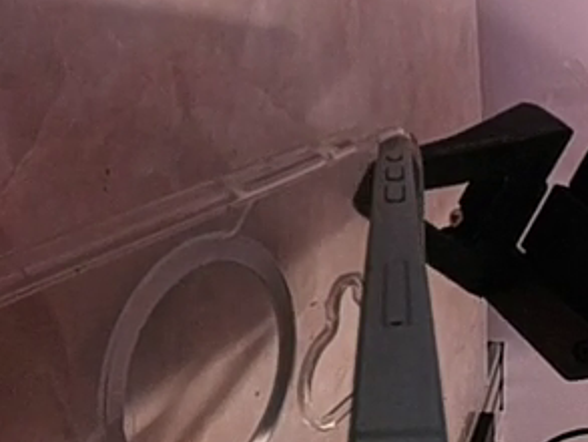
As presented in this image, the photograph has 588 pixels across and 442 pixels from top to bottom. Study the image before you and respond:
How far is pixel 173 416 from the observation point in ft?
0.502

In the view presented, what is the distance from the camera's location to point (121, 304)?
0.449 feet

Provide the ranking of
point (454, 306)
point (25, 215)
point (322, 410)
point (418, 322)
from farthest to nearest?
point (454, 306) → point (322, 410) → point (25, 215) → point (418, 322)

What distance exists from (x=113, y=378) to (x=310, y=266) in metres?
0.100

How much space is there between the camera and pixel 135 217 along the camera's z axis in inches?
5.55

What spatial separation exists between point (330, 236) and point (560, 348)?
84mm

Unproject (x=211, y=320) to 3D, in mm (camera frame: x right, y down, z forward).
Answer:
(-20, 24, 168)

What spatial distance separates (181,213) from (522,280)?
0.394 feet

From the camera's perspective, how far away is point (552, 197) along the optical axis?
0.222m

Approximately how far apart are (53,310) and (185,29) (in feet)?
0.232

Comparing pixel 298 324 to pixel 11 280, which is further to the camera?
pixel 298 324

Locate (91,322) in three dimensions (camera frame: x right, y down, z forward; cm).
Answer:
(-3.8, 1.9, 12.9)

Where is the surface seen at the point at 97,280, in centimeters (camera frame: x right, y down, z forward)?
(-3.7, 1.1, 13.0)

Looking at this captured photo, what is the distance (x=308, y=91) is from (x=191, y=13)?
7.1 centimetres

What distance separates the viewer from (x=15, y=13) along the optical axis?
106 mm

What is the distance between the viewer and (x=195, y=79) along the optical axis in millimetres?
160

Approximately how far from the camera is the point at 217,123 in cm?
17.0

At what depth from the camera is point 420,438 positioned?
0.242ft

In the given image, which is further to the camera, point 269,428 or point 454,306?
point 454,306

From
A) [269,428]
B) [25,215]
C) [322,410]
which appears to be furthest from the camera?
[322,410]

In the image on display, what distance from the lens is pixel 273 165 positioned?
0.201m

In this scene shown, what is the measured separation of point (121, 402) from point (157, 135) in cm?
5.5
